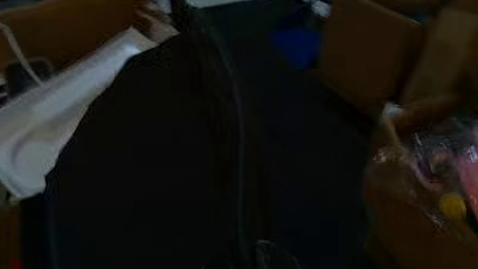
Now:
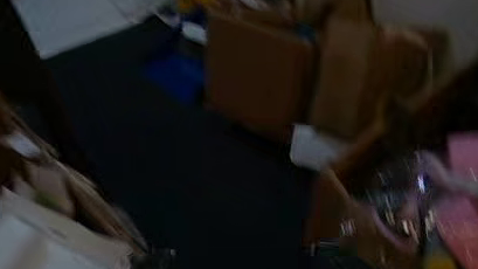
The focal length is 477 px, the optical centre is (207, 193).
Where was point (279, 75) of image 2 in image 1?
[383, 51]
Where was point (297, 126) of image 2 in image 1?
[387, 105]
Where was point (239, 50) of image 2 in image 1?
[353, 23]
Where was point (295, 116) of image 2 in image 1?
[388, 93]
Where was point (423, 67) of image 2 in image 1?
out of view
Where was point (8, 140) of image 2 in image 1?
[143, 7]
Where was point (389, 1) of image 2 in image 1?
out of view
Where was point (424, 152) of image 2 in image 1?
out of view
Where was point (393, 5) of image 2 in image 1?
out of view
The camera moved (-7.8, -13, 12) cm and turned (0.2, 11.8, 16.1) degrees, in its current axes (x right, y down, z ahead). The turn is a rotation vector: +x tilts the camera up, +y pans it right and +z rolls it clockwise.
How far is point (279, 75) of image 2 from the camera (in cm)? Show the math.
In image 1: (383, 51)
Lens distortion: small
Without the rotation = (383, 51) rotated by (-0.2, -11.8, -16.1) degrees = (236, 31)
Shift in y = 31 - 75 = -44 px
Pixels from centre = 31 - 193 = -162 px
Depth = (focal length * move down - pixels from centre * move ahead) / shift = (477 * (-13) - (-162) * 12) / (-44) = (-6201 - (-1944)) / (-44) = -4257 / (-44) = 96.8 cm
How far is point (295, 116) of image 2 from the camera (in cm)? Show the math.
In image 1: (388, 93)
Lens distortion: small
Without the rotation = (388, 93) rotated by (-0.2, -11.8, -16.1) degrees = (251, 69)
Shift in y = 69 - 116 = -47 px
Pixels from centre = 69 - 193 = -124 px
Depth = (focal length * move down - pixels from centre * move ahead) / shift = (477 * (-13) - (-124) * 12) / (-47) = (-6201 - (-1488)) / (-47) = -4713 / (-47) = 100.3 cm
